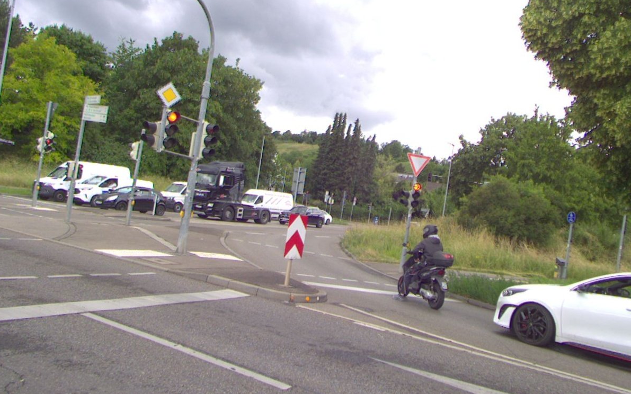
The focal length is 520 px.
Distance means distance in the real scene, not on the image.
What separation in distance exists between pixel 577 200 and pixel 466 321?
84.9 feet

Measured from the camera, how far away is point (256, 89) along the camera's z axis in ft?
201

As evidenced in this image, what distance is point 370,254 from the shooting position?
69.8ft

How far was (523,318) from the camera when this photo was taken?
8.27 metres

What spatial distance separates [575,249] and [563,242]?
2.96ft

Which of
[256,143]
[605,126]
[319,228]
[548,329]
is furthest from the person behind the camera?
[256,143]

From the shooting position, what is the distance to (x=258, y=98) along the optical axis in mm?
64261

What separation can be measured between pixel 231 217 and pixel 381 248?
541 inches

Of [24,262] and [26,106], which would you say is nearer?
[24,262]

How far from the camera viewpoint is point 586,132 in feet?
43.8

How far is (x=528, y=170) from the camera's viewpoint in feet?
108

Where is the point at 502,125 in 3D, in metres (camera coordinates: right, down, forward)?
(15.91, -5.83, 44.14)

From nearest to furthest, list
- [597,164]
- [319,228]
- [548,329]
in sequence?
[548,329] → [597,164] → [319,228]

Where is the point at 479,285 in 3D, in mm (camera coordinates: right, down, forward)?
(4145, 2150, 13051)

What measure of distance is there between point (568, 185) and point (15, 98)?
152 feet

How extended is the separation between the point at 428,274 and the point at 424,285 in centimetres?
38

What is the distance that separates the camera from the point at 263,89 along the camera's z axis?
210 ft

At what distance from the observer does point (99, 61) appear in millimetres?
64917

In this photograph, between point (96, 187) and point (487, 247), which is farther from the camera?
point (96, 187)

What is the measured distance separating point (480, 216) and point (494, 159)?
1860 cm

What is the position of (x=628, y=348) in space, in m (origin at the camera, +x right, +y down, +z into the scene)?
(4.35, 2.02, 7.11)

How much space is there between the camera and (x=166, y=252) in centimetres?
1239

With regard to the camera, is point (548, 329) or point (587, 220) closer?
point (548, 329)
